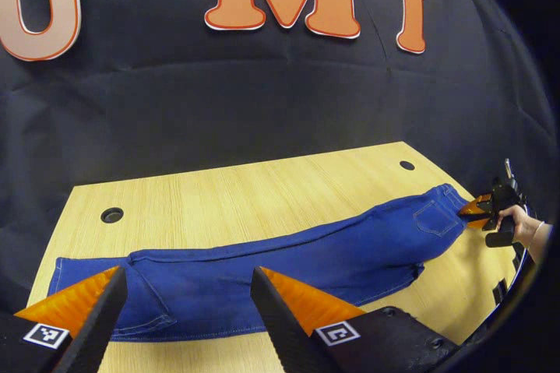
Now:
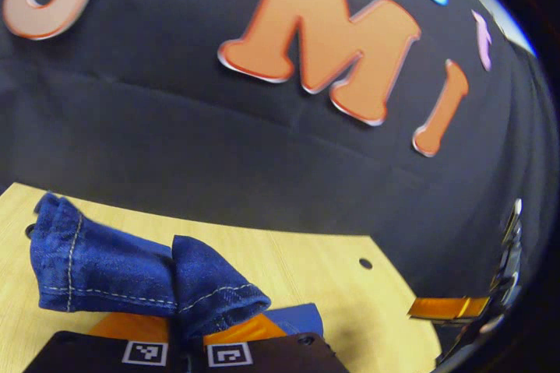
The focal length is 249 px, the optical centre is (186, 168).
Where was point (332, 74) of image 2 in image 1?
[300, 9]
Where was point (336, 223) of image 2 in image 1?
[366, 135]
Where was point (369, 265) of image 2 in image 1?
[411, 166]
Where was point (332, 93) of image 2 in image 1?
[307, 23]
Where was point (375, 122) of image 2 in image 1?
[355, 36]
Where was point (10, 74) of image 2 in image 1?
[37, 94]
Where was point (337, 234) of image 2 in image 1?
[371, 145]
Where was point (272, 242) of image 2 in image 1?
[317, 166]
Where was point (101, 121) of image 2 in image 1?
[133, 105]
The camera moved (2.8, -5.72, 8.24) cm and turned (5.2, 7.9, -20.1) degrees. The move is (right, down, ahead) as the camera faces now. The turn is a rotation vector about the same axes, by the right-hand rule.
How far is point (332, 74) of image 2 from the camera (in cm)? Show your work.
Same point in image 1: (300, 9)
Lens distortion: too large to triangulate
Depth by eye ≈ 36.8 cm
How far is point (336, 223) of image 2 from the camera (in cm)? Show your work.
Same point in image 1: (366, 135)
Lens distortion: too large to triangulate
Depth by eye ≈ 65.9 cm
